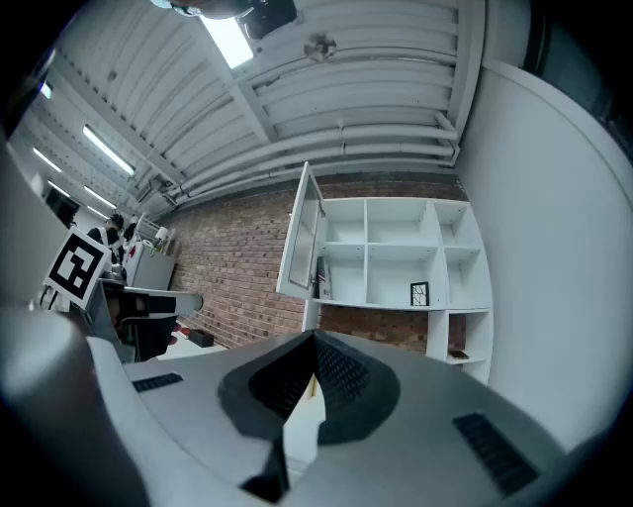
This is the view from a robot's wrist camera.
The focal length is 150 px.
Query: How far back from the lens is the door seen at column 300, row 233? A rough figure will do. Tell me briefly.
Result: The camera sees the door seen at column 300, row 233 at a depth of 63cm.
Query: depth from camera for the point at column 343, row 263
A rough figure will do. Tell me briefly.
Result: From the lens, the point at column 343, row 263 is about 98cm away.
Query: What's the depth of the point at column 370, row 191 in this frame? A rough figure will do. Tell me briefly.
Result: The distance from the camera to the point at column 370, row 191 is 125cm.
